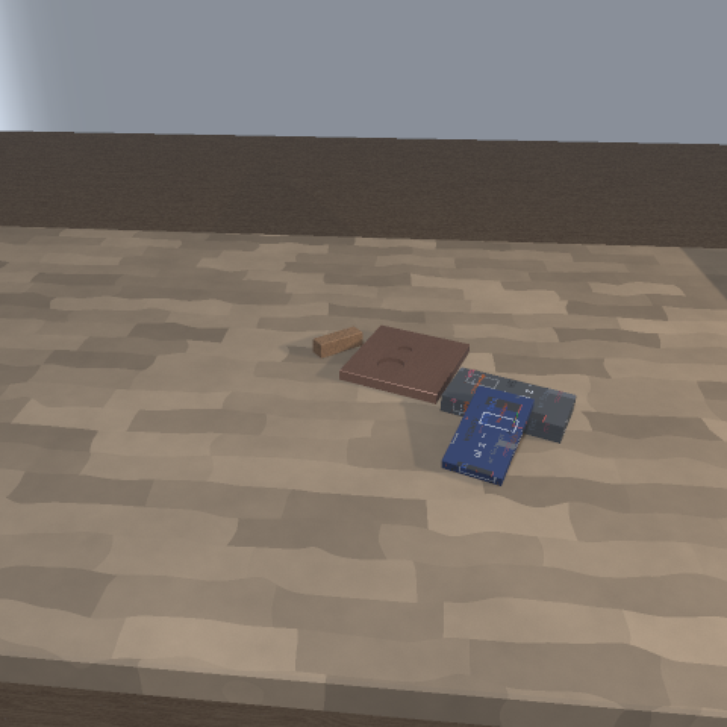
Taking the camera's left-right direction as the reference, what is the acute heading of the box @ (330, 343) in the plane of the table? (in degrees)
35°.

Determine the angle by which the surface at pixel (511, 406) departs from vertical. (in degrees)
78°.

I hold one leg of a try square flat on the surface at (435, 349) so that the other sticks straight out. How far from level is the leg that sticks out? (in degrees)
90°.

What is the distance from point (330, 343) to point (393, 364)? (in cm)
7 cm.

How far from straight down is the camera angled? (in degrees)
59°.

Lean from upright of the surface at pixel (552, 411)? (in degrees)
90°.

